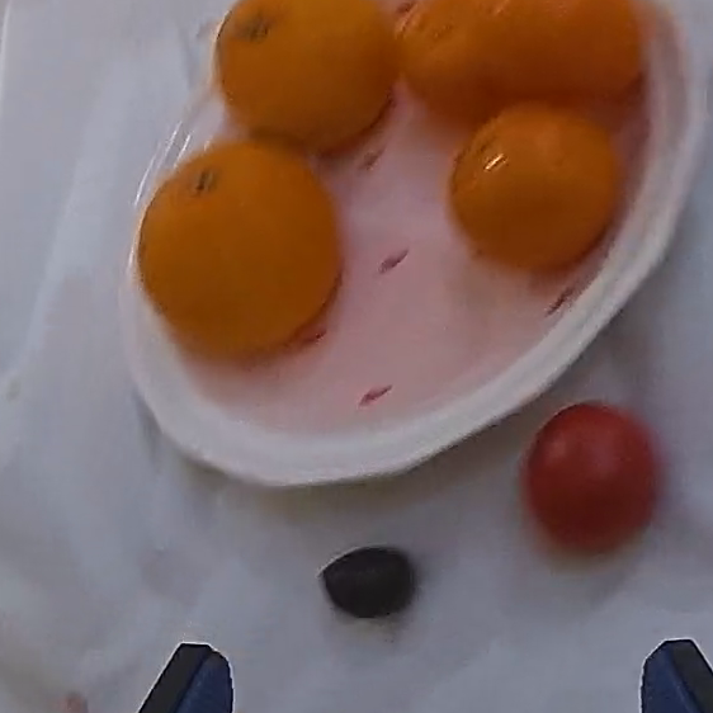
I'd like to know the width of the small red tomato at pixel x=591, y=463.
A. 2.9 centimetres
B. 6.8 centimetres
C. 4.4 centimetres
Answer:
A. 2.9 centimetres
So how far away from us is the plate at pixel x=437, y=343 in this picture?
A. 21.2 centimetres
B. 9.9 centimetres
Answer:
A. 21.2 centimetres
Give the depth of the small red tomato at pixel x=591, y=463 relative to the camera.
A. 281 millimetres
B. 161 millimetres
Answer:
B. 161 millimetres
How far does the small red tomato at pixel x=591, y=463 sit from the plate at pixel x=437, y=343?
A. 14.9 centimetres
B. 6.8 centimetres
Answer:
B. 6.8 centimetres
